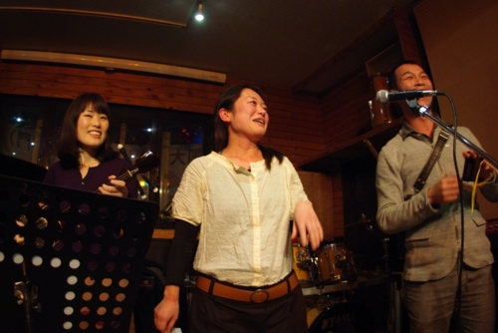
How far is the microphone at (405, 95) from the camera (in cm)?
115.0
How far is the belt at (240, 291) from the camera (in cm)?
110.0
